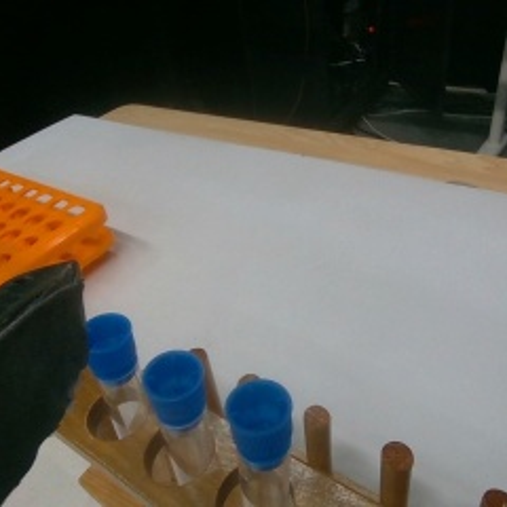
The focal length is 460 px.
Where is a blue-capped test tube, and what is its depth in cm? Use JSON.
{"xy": [260, 404], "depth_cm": 11.4}
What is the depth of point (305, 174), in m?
0.446
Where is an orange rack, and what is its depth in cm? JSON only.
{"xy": [26, 227], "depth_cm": 35.0}
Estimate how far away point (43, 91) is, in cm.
127.5
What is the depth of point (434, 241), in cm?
34.1
